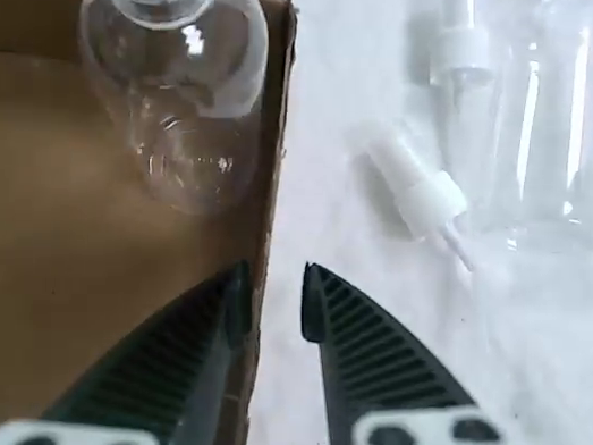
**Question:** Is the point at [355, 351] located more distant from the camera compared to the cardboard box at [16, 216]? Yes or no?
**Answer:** no

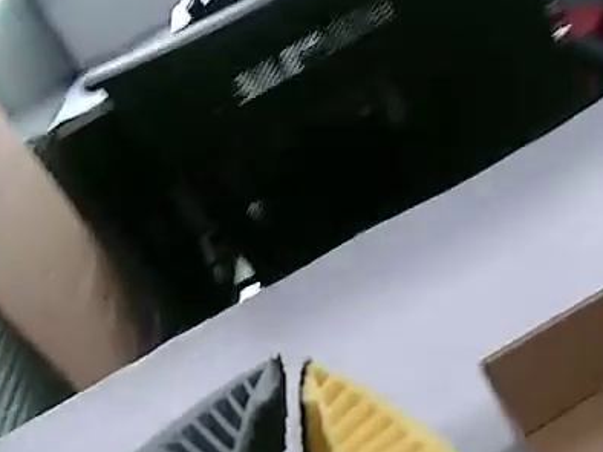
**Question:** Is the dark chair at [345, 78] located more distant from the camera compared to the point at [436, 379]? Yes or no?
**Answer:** yes

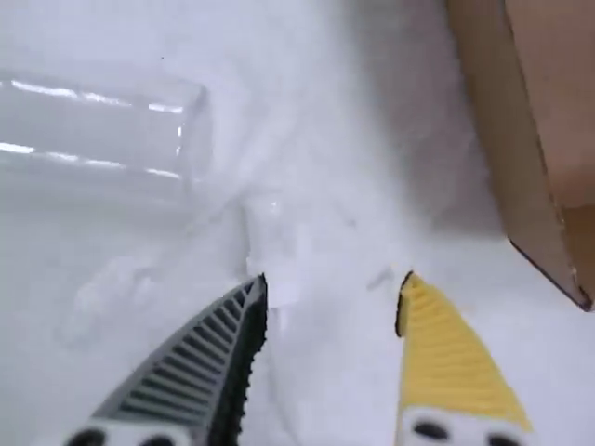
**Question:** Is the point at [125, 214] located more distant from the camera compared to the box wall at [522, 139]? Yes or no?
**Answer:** yes

